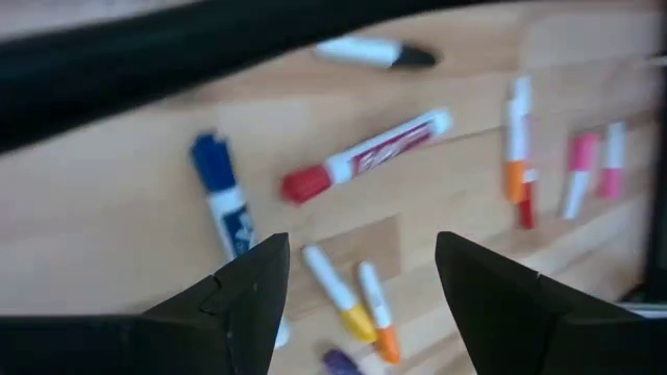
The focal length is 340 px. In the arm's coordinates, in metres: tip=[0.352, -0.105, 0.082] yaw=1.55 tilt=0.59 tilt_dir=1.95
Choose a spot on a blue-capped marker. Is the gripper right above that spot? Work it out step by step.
Blue-capped marker: pixel (210, 151)
Going straight down, the gripper lands at: (267, 206)
Error right in the picture ≈ -0.032 m
Error up in the picture ≈ 0.031 m
Picture right, in the arm's axes = (cos(yaw), sin(yaw)) = (cos(1.55), sin(1.55)) = (0.021, 1.000)
Picture up, in the arm's axes = (-sin(yaw), cos(yaw)) = (-1.000, 0.021)
Move = error right × picture right + error up × picture up = -0.032 × (0.021, 1.000) + 0.031 × (-1.000, 0.021) = (-0.032, -0.031) m
Goal = tip + move = (0.352, -0.105) + (-0.032, -0.031) = (0.320, -0.136) m
Length of the move = √((-0.032)² + (-0.031)²) = 0.045 m
Lined up (within 0.02 m)? 0.045 ≥ 0.02, so no
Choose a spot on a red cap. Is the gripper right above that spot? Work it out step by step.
Red cap: pixel (306, 181)
Going straight down, the gripper lands at: (267, 206)
Error right in the picture ≈ 0.018 m
Error up in the picture ≈ 0.014 m
Picture right, in the arm's axes = (cos(yaw), sin(yaw)) = (cos(1.55), sin(1.55)) = (0.021, 1.000)
Picture up, in the arm's axes = (-sin(yaw), cos(yaw)) = (-1.000, 0.021)
Move = error right × picture right + error up × picture up = 0.018 × (0.021, 1.000) + 0.014 × (-1.000, 0.021) = (-0.014, 0.018) m
Goal = tip + move = (0.352, -0.105) + (-0.014, 0.018) = (0.338, -0.087) m
Length of the move = √((-0.014)² + 0.018²) = 0.023 m
Lined up (within 0.02 m)? 0.023 ≥ 0.02, so no
